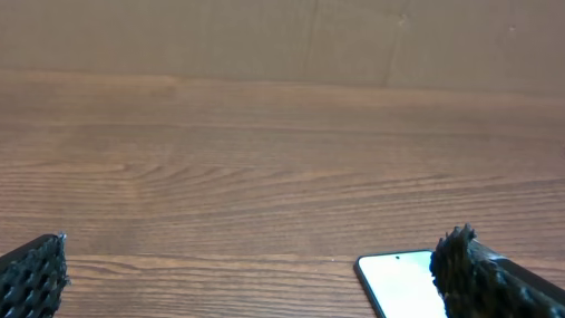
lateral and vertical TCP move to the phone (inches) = right 4.9 and down 6.3
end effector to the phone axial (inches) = 5.4
